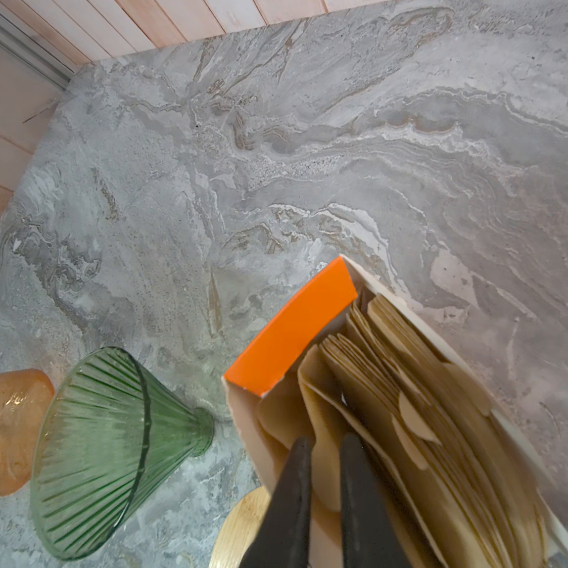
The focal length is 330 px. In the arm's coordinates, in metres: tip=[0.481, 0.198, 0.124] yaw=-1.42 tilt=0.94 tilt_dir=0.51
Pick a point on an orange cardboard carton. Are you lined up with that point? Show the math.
Orange cardboard carton: pixel (293, 329)
Where the gripper would land if lowered vertically: (330, 452)
Error right in the image ≈ -0.008 m
Error up in the image ≈ 0.034 m
Image right, in the arm's axes = (cos(yaw), sin(yaw)) = (cos(-1.42), sin(-1.42)) = (0.150, -0.989)
Image up, in the arm's axes = (-sin(yaw), cos(yaw)) = (0.989, 0.150)
Move = error right × image right + error up × image up = -0.008 × (0.150, -0.989) + 0.034 × (0.989, 0.150) = (0.032, 0.013) m
Target = tip + move = (0.481, 0.198) + (0.032, 0.013) = (0.513, 0.211) m
Distance to move = √(0.032² + 0.013²) = 0.035 m
Lined up (within 0.02 m)? 0.035 ≥ 0.02, so no
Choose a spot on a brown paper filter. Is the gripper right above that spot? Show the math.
Brown paper filter: pixel (318, 386)
Where the gripper would land if lowered vertically: (330, 452)
Error right in the image ≈ -0.004 m
Error up in the image ≈ 0.018 m
Image right, in the arm's axes = (cos(yaw), sin(yaw)) = (cos(-1.42), sin(-1.42)) = (0.150, -0.989)
Image up, in the arm's axes = (-sin(yaw), cos(yaw)) = (0.989, 0.150)
Move = error right × image right + error up × image up = -0.004 × (0.150, -0.989) + 0.018 × (0.989, 0.150) = (0.017, 0.007) m
Target = tip + move = (0.481, 0.198) + (0.017, 0.007) = (0.498, 0.205) m
Distance to move = √(0.017² + 0.007²) = 0.018 m
Lined up (within 0.02 m)? 0.018 < 0.02, so yes
